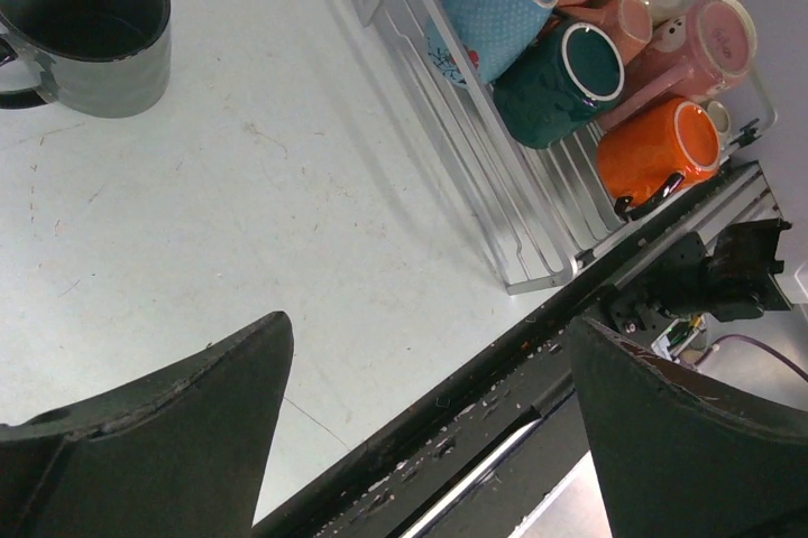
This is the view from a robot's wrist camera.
**Question:** If you ran np.flipud on the photo, which side would the orange cup seen at (659,151) appear on, left or right?
**Answer:** right

**Question:** Going by the picture, should the orange cup seen at (659,151) be shifted left or right to make it less off-centre?
**Answer:** left

**Question:** In a vertically flipped version of this photo, is the dark teal cup seen at (557,89) on the right or left?
**Answer:** right

**Question:** To blur out the dark teal cup seen at (557,89) for privacy, which half of the image should I blur, right or left?
**Answer:** right

